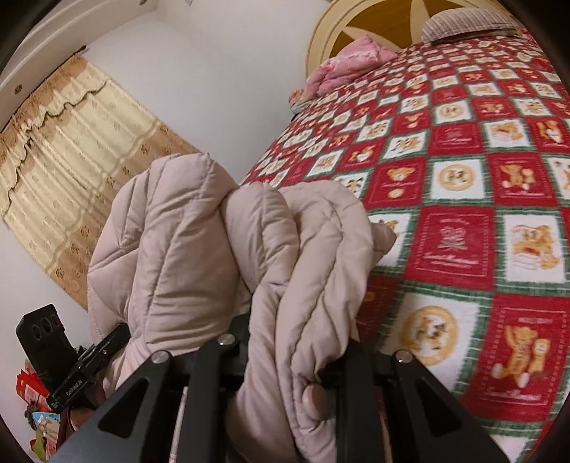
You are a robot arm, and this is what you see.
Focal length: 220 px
Compute the norm of the vector from the pink pillow at x=350, y=62 to the surface at x=105, y=138. Give it in m. Answer: 1.604 m
For this photo, is the pink pillow at x=350, y=62 or the surface at x=250, y=239 closer to the camera? Answer: the surface at x=250, y=239
I'm trying to tell which is farther from the camera, the surface at x=443, y=124 or the surface at x=231, y=336. Answer: the surface at x=443, y=124
Which of the surface at x=105, y=138 and the surface at x=447, y=365 is at the front, depth-wise? Answer: the surface at x=447, y=365
Depth estimate for the surface at x=212, y=105, please. Give it in m. Answer: 1.517 m
Measure the straight-line distance from the surface at x=153, y=305 to the surface at x=212, y=105. Give it in m. Answer: 1.916 m
From where this photo was taken, how far away is the surface at x=153, y=305, in m? Answer: 0.091 m
